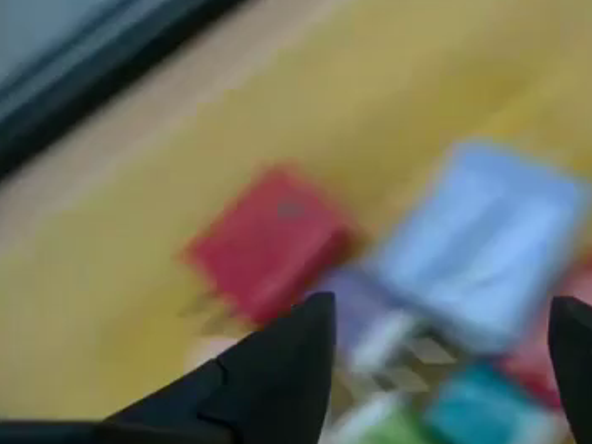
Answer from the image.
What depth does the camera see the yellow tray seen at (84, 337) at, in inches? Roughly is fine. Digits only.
10

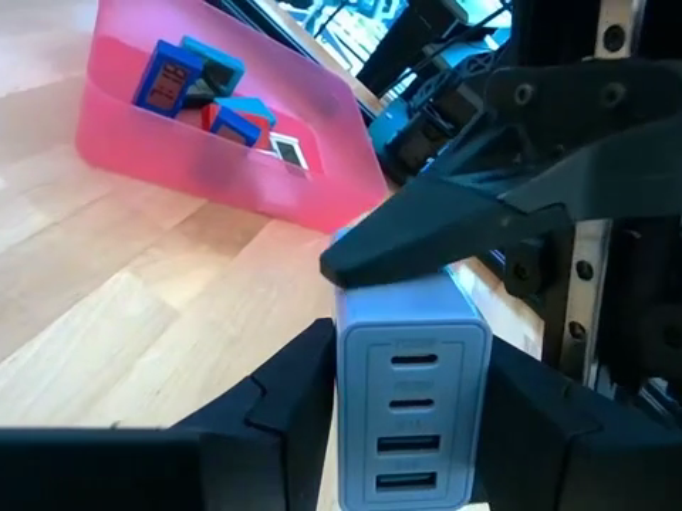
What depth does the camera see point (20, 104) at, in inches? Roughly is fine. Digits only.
13

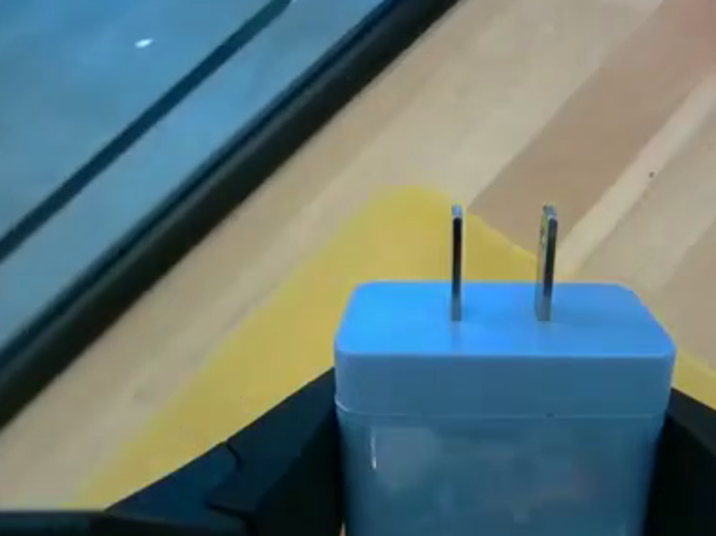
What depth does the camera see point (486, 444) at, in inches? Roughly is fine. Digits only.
3

